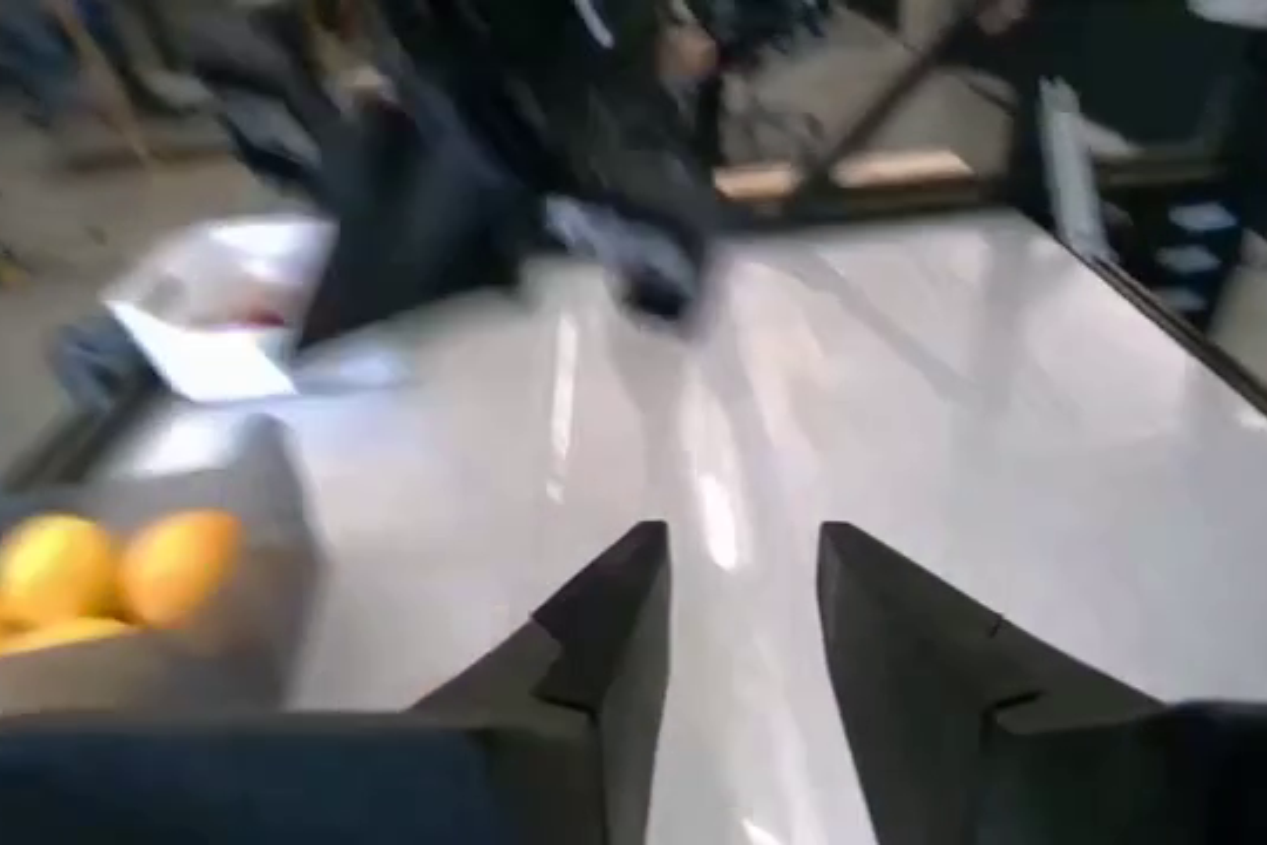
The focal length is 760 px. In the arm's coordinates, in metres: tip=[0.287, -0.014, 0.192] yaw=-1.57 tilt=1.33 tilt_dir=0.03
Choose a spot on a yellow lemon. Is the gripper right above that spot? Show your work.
Yellow lemon: pixel (55, 555)
Spot straight below the gripper: below the picture
Offset right in the picture ≈ -0.317 m
Offset up in the picture ≈ 0.176 m
Picture right, in the arm's axes = (cos(yaw), sin(yaw)) = (cos(-1.57), sin(-1.57)) = (0.001, -1.000)
Picture up, in the arm's axes = (-sin(yaw), cos(yaw)) = (1.000, 0.001)
Move = offset right * picture right + offset up * picture up = -0.317 * (0.001, -1.000) + 0.176 * (1.000, 0.001) = (0.176, 0.317) m
Target = tip + move = (0.287, -0.014) + (0.176, 0.317) = (0.463, 0.303) m
Distance to move = sqrt(0.176^2 + 0.317^2) = 0.363 m
Lined up (within 0.02 m)? 0.363 >= 0.02, so no
